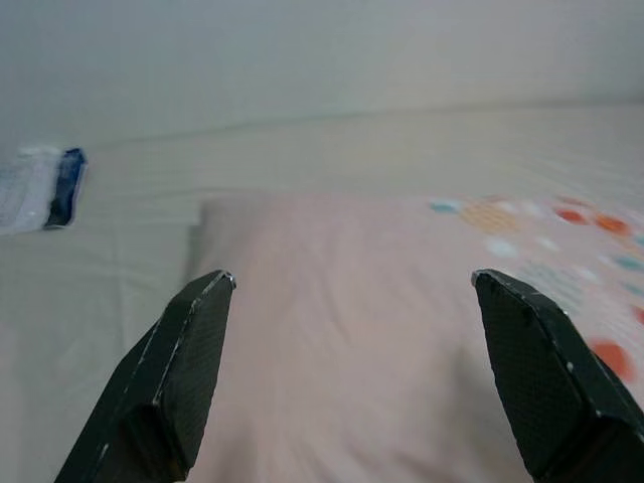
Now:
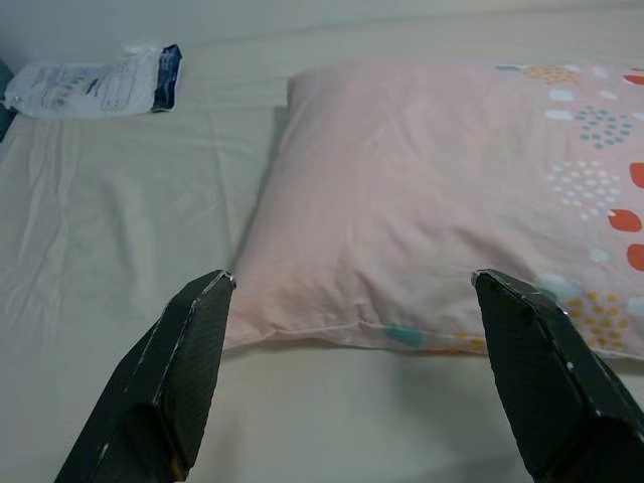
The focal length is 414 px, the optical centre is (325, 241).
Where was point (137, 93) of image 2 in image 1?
[27, 206]
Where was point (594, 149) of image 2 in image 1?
hidden
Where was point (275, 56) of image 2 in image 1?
[194, 160]
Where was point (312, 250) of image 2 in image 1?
out of view
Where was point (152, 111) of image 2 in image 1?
[45, 228]
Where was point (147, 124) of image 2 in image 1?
[36, 244]
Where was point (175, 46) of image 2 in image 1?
[79, 150]
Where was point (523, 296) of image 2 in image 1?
on the gripper
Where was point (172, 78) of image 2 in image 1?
[73, 188]
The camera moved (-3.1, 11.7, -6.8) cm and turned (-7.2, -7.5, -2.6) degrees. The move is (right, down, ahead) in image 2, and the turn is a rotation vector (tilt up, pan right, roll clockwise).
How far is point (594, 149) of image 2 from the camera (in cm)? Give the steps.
In image 1: hidden, so can't triangulate
Depth by eye ≈ 37.0 cm
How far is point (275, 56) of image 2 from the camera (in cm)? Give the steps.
In image 1: (194, 160)
Lens distortion: small
Without the rotation = (194, 160) rotated by (7.2, 7.5, 2.6) degrees = (253, 103)
Parallax in y = 103 - 56 = 47 px
Pixels from centre = 103 - 241 = -138 px
Depth = (focal length * move down - pixels from centre * move ahead) / parallax = (414 * 11.7 - (-138) * (-6.8)) / 47 = (4843.8 - 938.4) / 47 = 3905.4 / 47 = 83.1 cm
